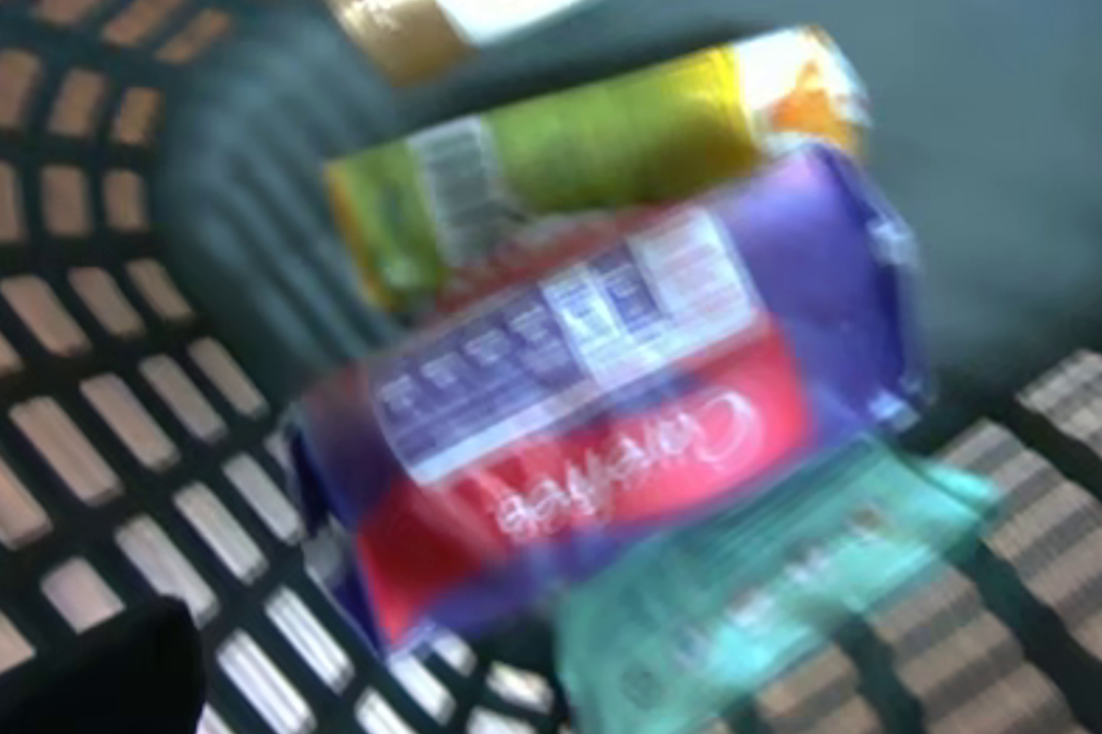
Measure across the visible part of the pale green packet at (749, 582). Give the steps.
True span ≈ 12.0 cm
Endpoints: (572, 708), (921, 462)
Span in the image = sqrt((921 - 572)^2 + (708 - 462)^2) = 427 px
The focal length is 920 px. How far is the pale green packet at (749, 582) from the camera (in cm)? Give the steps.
Depth = focal length * true span / span in the image = 920 * 12.0 / 427 = 25.9 cm
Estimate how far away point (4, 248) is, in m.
0.218
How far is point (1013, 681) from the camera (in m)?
0.189
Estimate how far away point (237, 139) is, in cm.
28.3
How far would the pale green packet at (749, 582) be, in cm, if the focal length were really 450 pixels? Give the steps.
Depth = focal length * true span / span in the image = 450 * 12.0 / 427 = 12.6 cm
